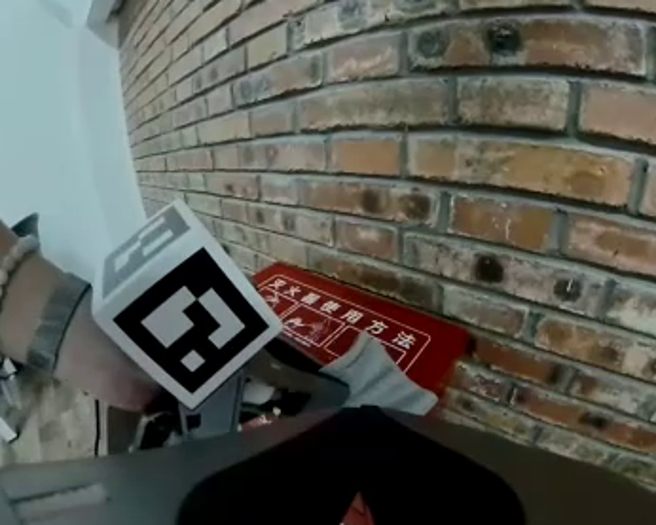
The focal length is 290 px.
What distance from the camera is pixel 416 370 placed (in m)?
0.272

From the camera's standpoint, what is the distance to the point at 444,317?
0.356 metres

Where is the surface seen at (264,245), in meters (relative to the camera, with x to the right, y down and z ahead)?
(-0.134, -0.036, 0.603)

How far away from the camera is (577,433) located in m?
0.259

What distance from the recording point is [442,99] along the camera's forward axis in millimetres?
264

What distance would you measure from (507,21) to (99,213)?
1561 millimetres

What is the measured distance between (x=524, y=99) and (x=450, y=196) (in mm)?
126

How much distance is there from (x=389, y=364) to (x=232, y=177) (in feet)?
1.715

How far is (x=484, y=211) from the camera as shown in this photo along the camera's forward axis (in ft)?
0.902

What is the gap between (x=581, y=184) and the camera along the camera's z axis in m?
0.198

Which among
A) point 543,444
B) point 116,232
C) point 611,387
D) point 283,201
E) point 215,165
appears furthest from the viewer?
point 116,232

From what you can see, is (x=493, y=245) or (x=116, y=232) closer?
(x=493, y=245)

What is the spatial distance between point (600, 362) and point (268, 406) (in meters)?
0.344

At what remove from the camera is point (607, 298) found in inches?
8.13

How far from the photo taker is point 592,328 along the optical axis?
0.224 m

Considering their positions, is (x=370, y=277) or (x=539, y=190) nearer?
(x=539, y=190)

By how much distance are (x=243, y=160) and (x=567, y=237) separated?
546mm

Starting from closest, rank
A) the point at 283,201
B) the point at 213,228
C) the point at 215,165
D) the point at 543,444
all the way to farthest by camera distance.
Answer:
the point at 543,444 < the point at 283,201 < the point at 215,165 < the point at 213,228

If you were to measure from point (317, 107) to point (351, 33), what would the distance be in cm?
11.0

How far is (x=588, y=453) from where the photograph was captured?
251 mm

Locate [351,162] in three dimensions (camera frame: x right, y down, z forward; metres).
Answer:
(0.030, -0.136, 0.375)

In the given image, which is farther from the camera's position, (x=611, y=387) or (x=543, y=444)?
(x=543, y=444)

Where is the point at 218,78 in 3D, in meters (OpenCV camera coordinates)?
(-0.230, -0.375, 0.523)
